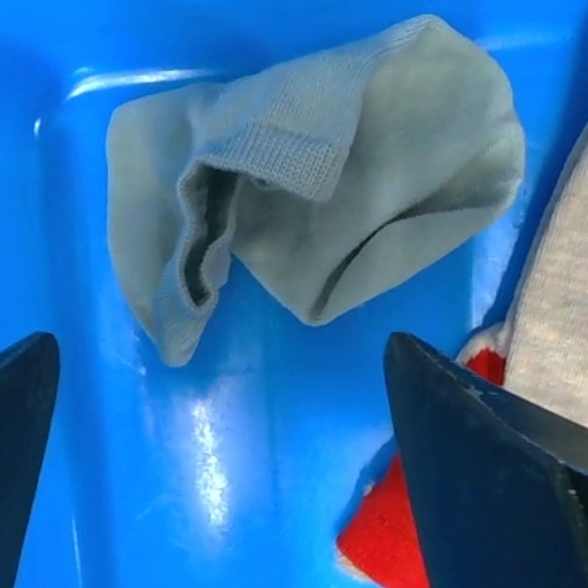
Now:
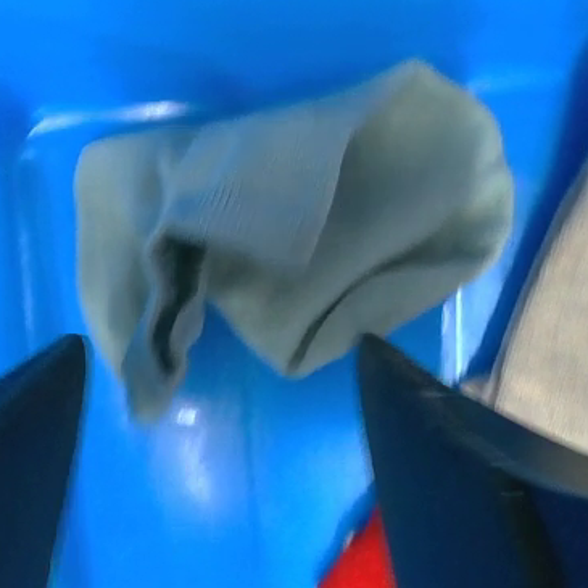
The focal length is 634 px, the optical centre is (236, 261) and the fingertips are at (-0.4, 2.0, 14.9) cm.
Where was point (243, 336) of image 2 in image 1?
[266, 286]
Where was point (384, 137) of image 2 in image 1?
[399, 88]
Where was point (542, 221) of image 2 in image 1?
[552, 176]
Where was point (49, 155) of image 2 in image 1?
[80, 117]
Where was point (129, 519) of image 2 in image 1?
[151, 475]
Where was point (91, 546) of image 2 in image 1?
[109, 505]
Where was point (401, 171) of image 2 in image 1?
[417, 122]
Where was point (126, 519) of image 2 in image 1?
[147, 475]
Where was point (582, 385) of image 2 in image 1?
out of view
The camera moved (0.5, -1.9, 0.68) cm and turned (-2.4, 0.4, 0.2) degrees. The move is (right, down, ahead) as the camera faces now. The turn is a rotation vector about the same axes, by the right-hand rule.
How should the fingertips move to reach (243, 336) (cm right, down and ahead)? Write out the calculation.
In image 1: (266, 286)
Lens distortion: small
Without the rotation = (266, 286) rotated by (2.4, -0.4, -0.2) degrees = (262, 259)
Parallax in y = 259 − 336 = -77 px
Pixels from centre = 259 − 261 = -2 px
Depth = (focal length × move down − pixels from centre × move ahead) / parallax = (634 × (-1.9) − (-2) × 0.68) / (-77) = (-1204.6 − (-1.36)) / (-77) = -1203.24 / (-77) = 15.6 cm
Right of the camera = (x − centre x) × depth / focal length = (243 − 236) × 15.6 / 634 = 0.2 cm
Down from the camera = (y − centre y) × depth / focal length = (336 − 261) × 15.6 / 634 = 1.8 cm
Offset = (right, down, depth) − fingertips = (0.2, 1.8, 15.6) − (-0.4, 2.0, 14.9) = (0.6, -0.2, 0.7) cm
Would closing now pinch that exact spot? maybe
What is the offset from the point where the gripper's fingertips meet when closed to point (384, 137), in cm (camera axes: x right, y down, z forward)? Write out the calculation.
In image 1: (399, 88)
Lens distortion: small
Without the rotation = (399, 88) rotated by (2.4, -0.4, -0.2) degrees = (396, 59)
Parallax in y = 59 − 137 = -78 px
Pixels from centre = 59 − 261 = -202 px
Depth = (focal length × move down − pixels from centre × move ahead) / parallax = (634 × (-1.9) − (-202) × 0.68) / (-78) = (-1204.6 − (-137.36)) / (-78) = -1067.24 / (-78) = 13.7 cm
Right of the camera = (x − centre x) × depth / focal length = (384 − 236) × 13.7 / 634 = 3.2 cm
Down from the camera = (y − centre y) × depth / focal length = (137 − 261) × 13.7 / 634 = -2.7 cm
Offset = (right, down, depth) − fingertips = (3.2, -2.7, 13.7) − (-0.4, 2.0, 14.9) = (3.6, -4.7, -1.2) cm
Would closing now pinch that exact spot? no
